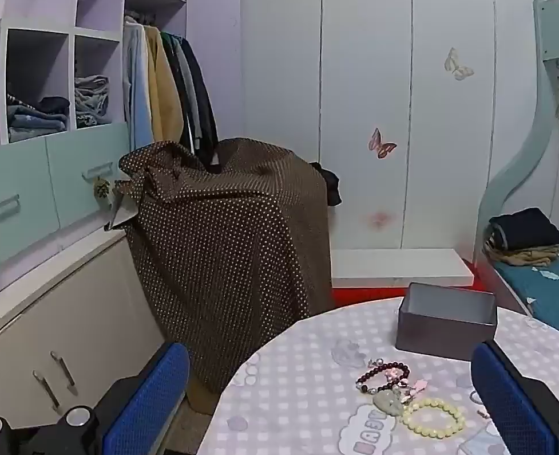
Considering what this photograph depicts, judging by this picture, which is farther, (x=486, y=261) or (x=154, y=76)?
(x=486, y=261)

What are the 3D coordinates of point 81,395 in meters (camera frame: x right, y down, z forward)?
(-0.483, 0.379, 0.665)

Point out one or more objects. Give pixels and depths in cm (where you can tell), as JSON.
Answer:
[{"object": "pale green pendant", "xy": [389, 401], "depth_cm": 37.5}, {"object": "yellow bead bracelet", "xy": [434, 417]}, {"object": "dark red bead bracelet", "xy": [384, 374]}, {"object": "open grey box", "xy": [447, 321], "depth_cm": 42.1}, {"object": "low cabinet", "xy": [16, 334]}]

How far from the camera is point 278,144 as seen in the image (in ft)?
5.067

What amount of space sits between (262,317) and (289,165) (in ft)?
1.543

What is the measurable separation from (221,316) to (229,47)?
3.646 feet

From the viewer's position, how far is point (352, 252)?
1.595 metres

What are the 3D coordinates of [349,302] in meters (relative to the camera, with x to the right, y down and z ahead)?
(0.275, 0.295, 1.350)

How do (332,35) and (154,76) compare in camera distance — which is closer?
(154,76)

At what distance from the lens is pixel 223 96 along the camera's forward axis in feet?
4.759

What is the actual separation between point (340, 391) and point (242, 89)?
4.437ft

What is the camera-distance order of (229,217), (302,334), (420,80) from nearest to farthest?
(302,334) < (229,217) < (420,80)

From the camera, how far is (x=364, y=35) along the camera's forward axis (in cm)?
132.5

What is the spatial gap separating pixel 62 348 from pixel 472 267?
164.5 cm

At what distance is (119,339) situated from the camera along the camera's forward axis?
856mm

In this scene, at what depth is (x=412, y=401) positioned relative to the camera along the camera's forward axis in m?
0.372

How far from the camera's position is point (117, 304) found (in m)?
0.862

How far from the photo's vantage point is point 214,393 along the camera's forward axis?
3.600 feet
